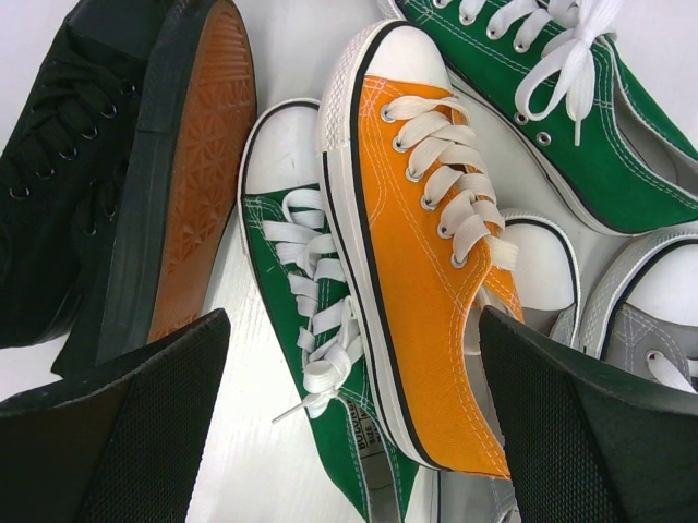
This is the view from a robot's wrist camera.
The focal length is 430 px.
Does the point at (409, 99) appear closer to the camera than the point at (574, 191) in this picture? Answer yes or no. yes
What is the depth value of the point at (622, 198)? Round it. approximately 24 centimetres
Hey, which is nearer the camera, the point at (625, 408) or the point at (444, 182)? the point at (625, 408)
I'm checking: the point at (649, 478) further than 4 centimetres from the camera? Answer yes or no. yes
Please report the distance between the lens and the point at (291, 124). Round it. approximately 25 centimetres
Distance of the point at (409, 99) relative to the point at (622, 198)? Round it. approximately 13 centimetres
